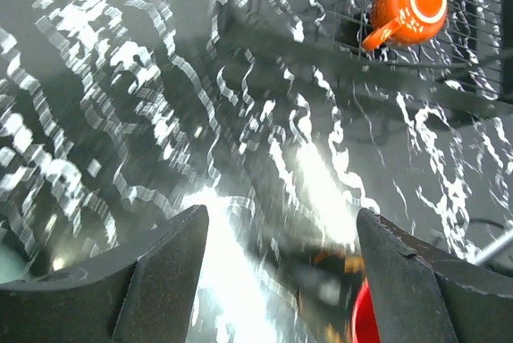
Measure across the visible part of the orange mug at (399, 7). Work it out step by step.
True span ≈ 8.5 cm
Endpoints: (370, 12), (447, 0)
Apparent span = √((447 − 370)² + (12 − 0)²) = 78 px
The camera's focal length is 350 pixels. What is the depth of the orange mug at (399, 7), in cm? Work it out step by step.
Depth = focal length × true span / apparent span = 350 × 8.5 / 78 = 38.1 cm
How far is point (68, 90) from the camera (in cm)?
32.0
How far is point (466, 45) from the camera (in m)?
0.515
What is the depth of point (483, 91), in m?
0.518
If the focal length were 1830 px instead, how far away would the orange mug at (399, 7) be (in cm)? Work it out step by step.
Depth = focal length × true span / apparent span = 1830 × 8.5 / 78 = 199.4 cm
